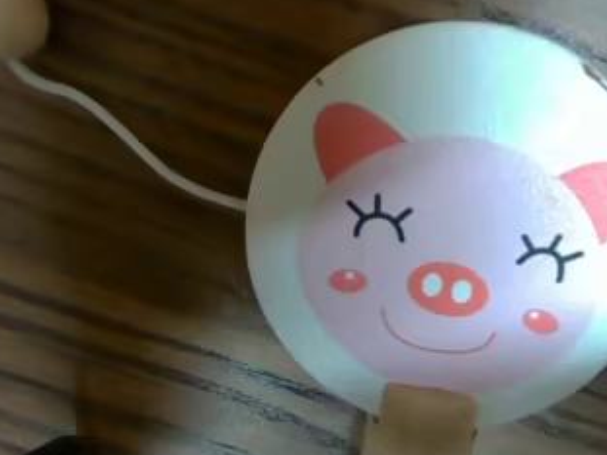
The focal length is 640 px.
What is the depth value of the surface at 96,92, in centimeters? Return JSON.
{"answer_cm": 8.5}

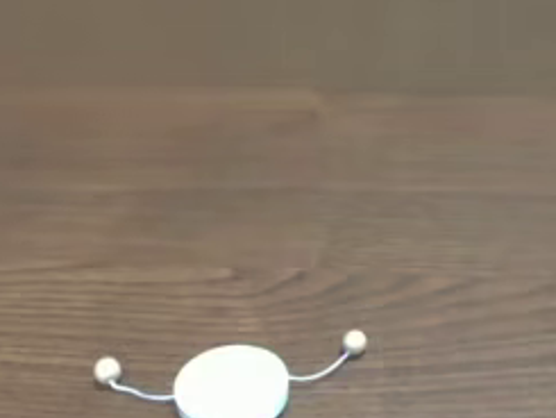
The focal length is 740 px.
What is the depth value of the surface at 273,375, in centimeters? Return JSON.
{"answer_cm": 32.3}

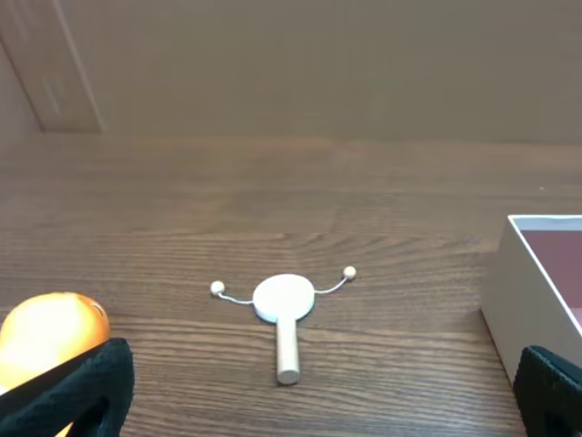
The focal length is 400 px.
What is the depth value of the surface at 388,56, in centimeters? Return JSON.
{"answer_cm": 52.9}

